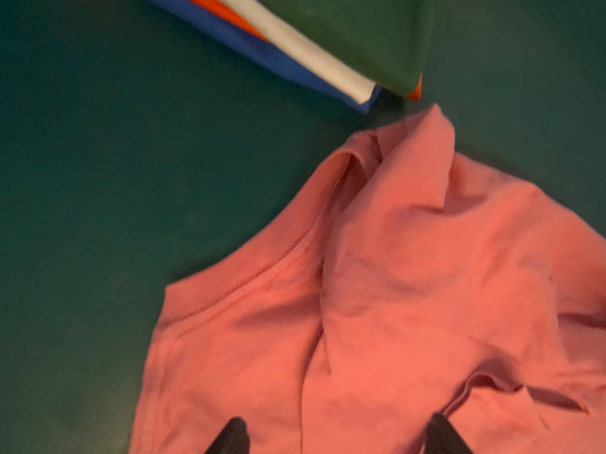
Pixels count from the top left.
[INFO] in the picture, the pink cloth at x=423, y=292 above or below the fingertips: above
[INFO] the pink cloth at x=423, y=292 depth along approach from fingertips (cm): 10.9
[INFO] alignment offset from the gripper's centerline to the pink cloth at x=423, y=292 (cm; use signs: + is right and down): [5.7, 3.9]
